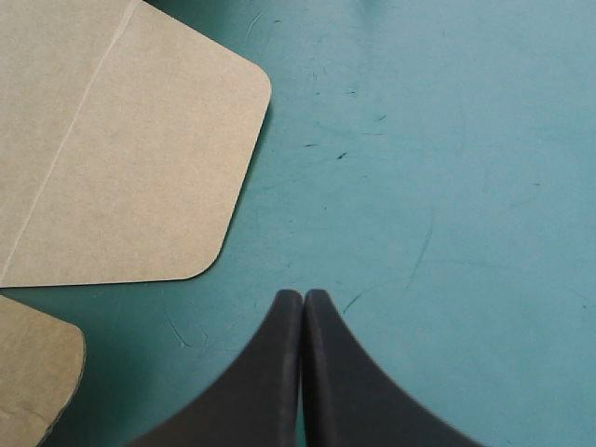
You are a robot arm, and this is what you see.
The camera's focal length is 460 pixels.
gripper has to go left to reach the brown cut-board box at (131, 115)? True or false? True
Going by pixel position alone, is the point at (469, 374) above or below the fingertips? Below
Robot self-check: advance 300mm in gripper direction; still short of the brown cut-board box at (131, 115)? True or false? False
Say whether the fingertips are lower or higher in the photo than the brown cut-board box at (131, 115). Lower
